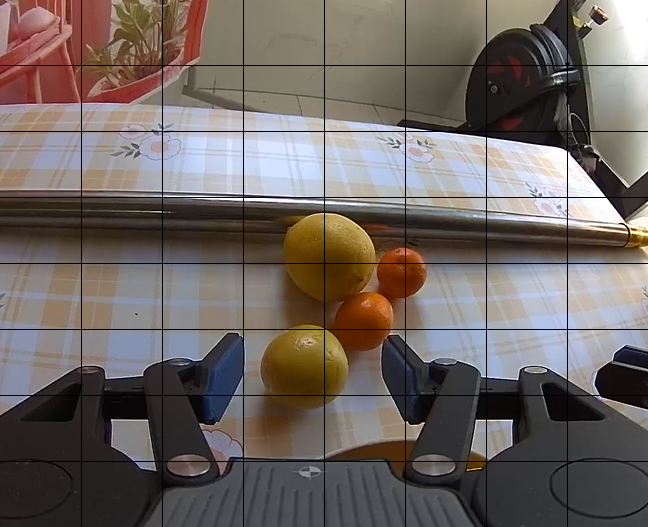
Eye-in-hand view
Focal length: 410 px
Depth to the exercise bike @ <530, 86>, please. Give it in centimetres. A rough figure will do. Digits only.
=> 103
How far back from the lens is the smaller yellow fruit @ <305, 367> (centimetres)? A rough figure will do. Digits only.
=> 21
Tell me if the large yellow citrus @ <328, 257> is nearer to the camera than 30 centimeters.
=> yes
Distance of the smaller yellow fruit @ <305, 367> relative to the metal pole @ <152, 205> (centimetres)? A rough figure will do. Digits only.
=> 16
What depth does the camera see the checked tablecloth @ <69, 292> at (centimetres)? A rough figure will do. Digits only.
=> 24
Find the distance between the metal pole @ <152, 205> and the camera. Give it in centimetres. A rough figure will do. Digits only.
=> 27
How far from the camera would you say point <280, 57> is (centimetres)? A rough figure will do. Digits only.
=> 125
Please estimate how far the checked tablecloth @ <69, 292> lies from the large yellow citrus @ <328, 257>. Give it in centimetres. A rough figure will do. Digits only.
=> 17
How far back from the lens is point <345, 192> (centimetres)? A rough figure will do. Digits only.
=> 37
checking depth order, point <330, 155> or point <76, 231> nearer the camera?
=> point <76, 231>
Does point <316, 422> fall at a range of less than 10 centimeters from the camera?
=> no
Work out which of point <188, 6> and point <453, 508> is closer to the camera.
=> point <453, 508>
